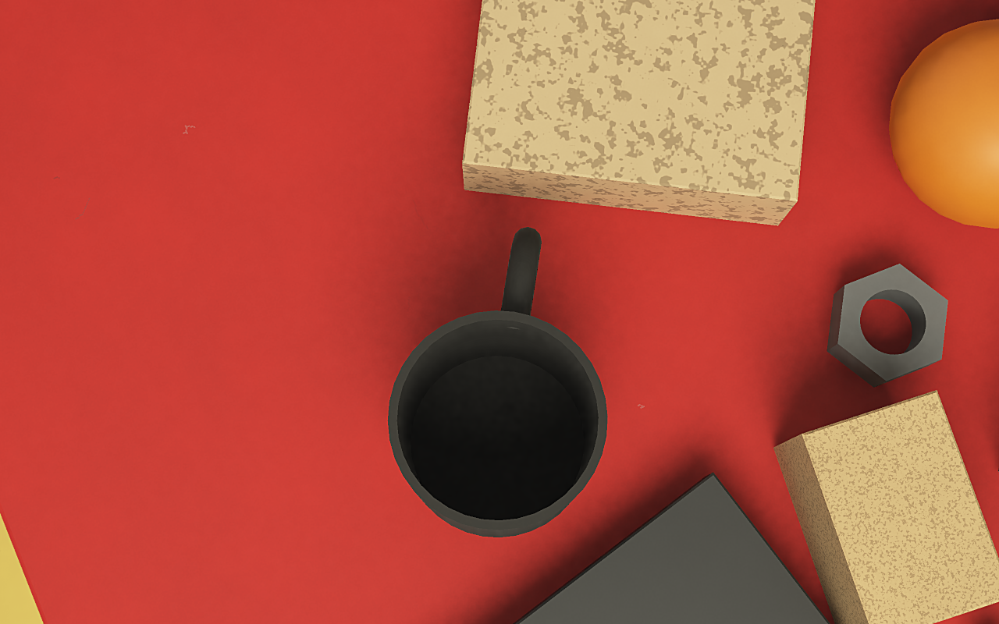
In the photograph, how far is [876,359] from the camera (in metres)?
0.602

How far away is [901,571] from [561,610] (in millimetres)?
119

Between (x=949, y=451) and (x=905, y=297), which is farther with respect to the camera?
(x=905, y=297)

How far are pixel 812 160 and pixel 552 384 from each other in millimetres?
134

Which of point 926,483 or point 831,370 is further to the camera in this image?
point 831,370

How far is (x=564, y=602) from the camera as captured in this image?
1.913 feet

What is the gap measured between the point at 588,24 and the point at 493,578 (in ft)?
0.680

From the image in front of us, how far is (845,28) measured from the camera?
0.644 metres

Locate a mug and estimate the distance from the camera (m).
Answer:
(499, 413), 0.614 m

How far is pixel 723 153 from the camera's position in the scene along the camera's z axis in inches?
23.28

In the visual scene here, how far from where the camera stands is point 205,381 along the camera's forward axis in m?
0.620

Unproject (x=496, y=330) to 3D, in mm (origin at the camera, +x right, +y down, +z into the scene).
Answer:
(-1, 6, 555)

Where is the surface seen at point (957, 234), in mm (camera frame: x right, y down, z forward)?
(176, -30, 630)

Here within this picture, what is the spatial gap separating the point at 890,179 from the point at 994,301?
0.200 feet

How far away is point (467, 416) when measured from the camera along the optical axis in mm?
614

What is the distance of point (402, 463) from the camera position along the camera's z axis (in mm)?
525

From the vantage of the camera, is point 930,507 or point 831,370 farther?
point 831,370

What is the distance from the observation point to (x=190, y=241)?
2.063 feet
